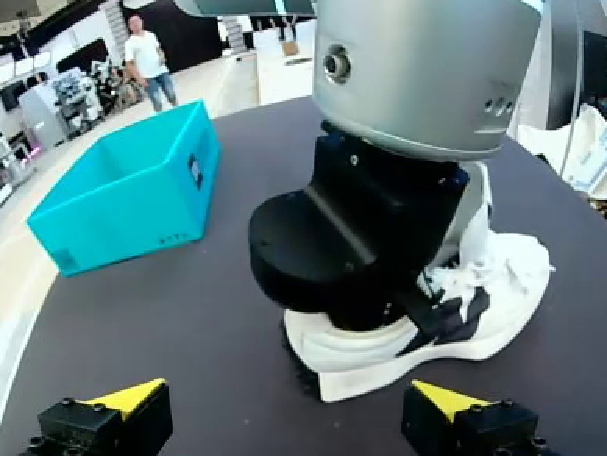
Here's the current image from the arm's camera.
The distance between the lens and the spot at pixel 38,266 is 214.1 centimetres.
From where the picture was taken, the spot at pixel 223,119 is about 98.0 centimetres away.
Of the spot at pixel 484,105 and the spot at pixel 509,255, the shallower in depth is the spot at pixel 484,105.
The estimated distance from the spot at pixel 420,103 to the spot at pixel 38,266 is 308.8 centimetres.
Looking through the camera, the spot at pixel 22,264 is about 223.5 centimetres away.
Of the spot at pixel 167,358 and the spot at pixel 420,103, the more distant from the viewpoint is the spot at pixel 167,358.
